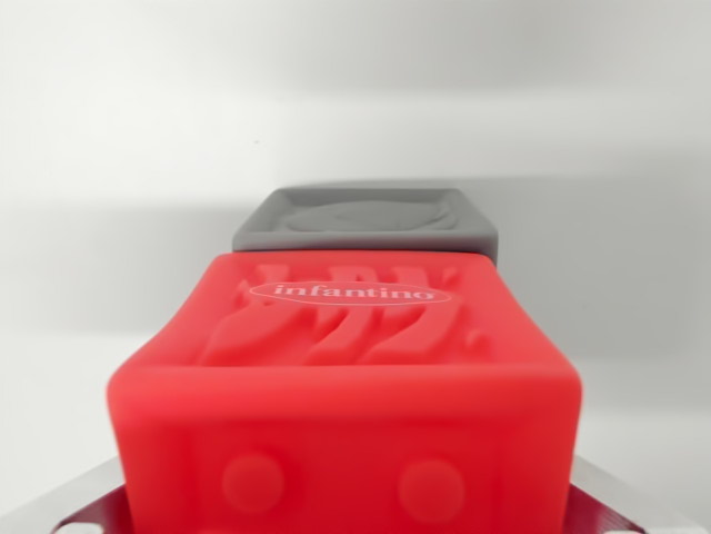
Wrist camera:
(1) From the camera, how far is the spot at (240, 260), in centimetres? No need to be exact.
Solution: approximately 10 centimetres
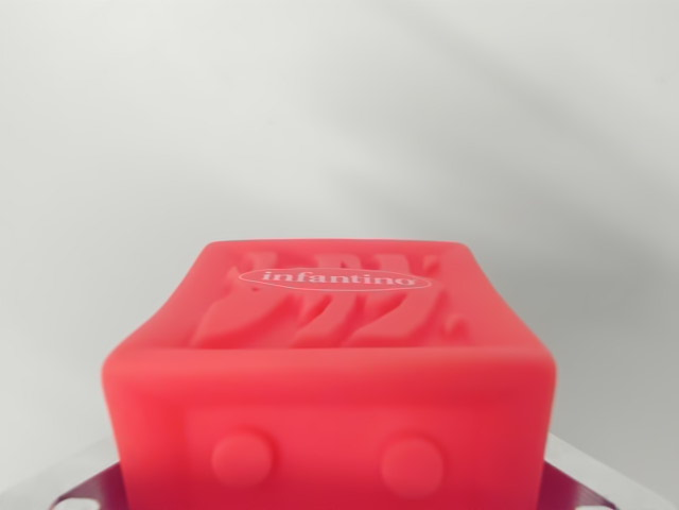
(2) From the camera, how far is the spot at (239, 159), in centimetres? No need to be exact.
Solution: approximately 24 centimetres
